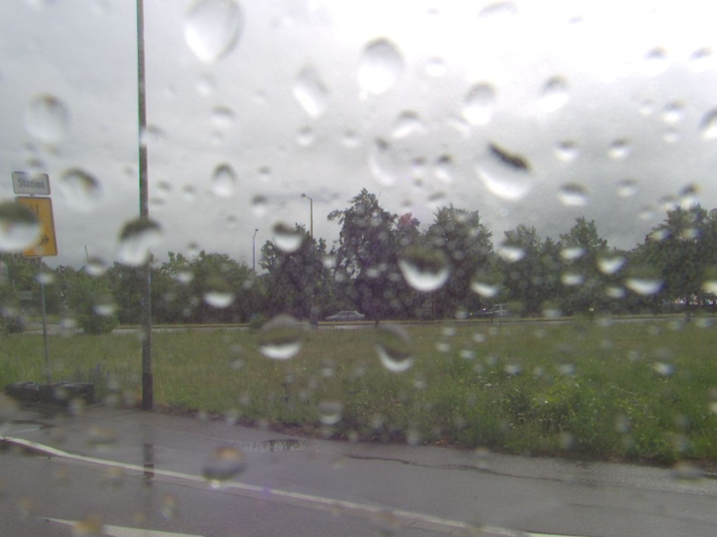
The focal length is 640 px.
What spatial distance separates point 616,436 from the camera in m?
6.34

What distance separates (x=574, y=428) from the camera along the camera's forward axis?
690cm

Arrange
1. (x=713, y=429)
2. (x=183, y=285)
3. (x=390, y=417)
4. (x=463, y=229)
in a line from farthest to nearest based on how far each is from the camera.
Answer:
(x=463, y=229)
(x=183, y=285)
(x=390, y=417)
(x=713, y=429)

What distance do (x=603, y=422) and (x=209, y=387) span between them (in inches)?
266

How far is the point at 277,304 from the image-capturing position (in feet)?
257

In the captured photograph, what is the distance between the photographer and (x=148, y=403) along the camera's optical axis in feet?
30.4

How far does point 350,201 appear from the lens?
50.7 meters

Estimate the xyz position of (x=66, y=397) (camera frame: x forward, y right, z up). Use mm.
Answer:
(9429, -4419, -1863)

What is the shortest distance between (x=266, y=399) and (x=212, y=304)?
68859mm

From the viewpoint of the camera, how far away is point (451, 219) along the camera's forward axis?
257ft

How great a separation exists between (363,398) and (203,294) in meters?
63.1

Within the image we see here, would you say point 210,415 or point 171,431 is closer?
point 171,431

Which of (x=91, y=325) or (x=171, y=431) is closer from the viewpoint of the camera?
(x=171, y=431)

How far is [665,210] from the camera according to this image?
2374 inches

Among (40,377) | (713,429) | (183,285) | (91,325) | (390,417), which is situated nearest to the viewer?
(713,429)

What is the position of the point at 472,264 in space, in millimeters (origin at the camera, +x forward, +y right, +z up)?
(78070, 13618, 369)

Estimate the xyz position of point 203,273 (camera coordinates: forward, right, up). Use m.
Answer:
(69.72, -16.92, -0.49)

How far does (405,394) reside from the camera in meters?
9.14

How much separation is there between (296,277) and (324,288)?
174 inches

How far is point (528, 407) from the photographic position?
7707 millimetres

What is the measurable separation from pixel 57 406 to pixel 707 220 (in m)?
59.2

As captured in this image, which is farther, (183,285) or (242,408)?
(183,285)

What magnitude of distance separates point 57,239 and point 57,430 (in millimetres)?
3602
